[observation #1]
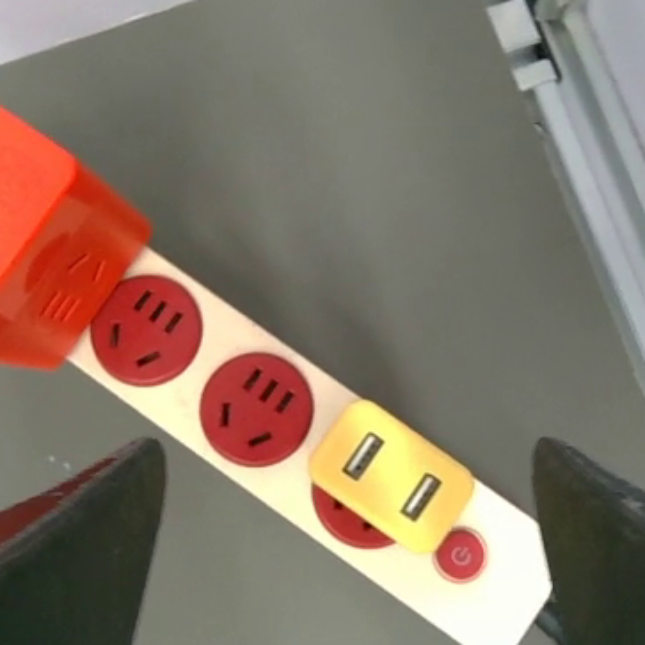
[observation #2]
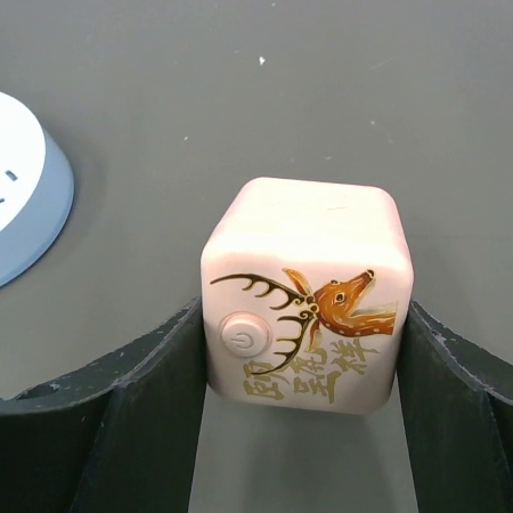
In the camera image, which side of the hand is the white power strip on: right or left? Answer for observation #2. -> Left
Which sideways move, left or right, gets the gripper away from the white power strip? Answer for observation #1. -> Left
